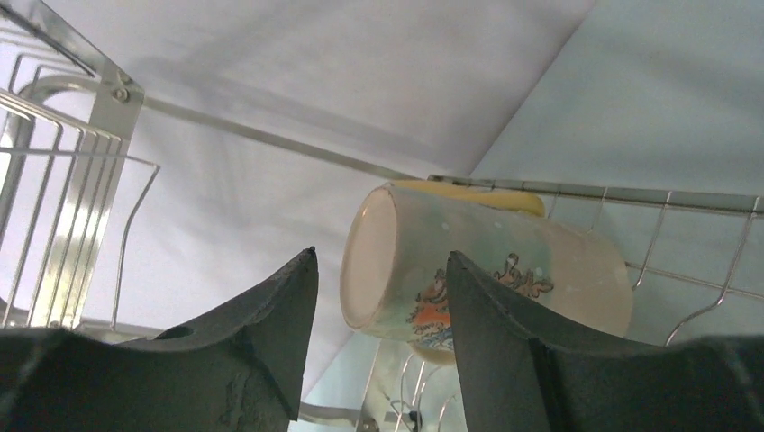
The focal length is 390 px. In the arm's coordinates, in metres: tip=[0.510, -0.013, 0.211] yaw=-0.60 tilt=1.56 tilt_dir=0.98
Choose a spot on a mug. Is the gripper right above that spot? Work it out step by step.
Mug: at (552, 261)
Going straight down, the gripper lands at: (696, 339)
Offset right in the image ≈ 0.002 m
Offset up in the image ≈ 0.023 m
Image right, in the arm's axes = (cos(yaw), sin(yaw)) = (cos(-0.60), sin(-0.60)) = (0.825, -0.565)
Image up, in the arm's axes = (-sin(yaw), cos(yaw)) = (0.565, 0.825)
Move = offset right × image right + offset up × image up = 0.002 × (0.825, -0.565) + 0.023 × (0.565, 0.825) = (0.015, 0.018) m
New position = tip + move = (0.510, -0.013) + (0.015, 0.018) = (0.525, 0.005) m
Length of the move = √(0.015² + 0.018²) = 0.023 m
Lined up (within 0.02 m)? 0.023 ≥ 0.02, so no
